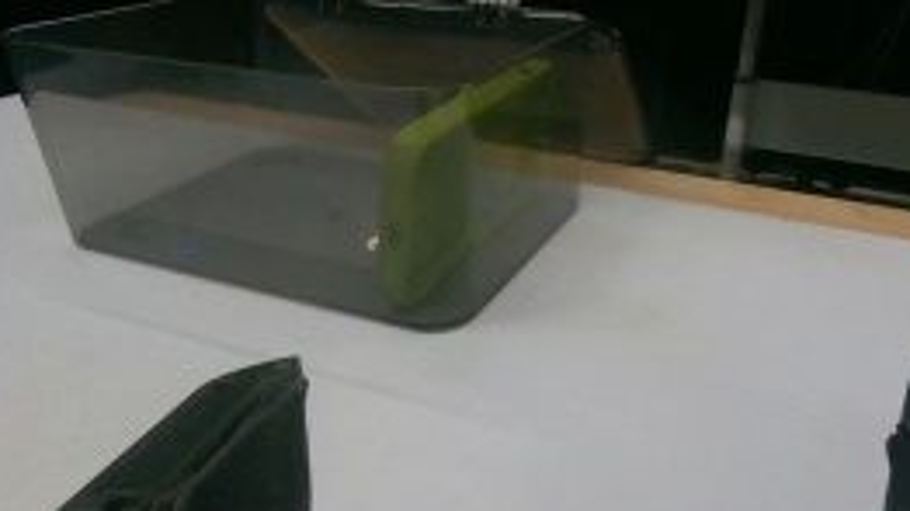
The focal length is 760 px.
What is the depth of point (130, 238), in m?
0.355
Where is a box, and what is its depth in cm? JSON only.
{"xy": [310, 144], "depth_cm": 28.4}
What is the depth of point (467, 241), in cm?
29.7
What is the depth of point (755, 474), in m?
0.244
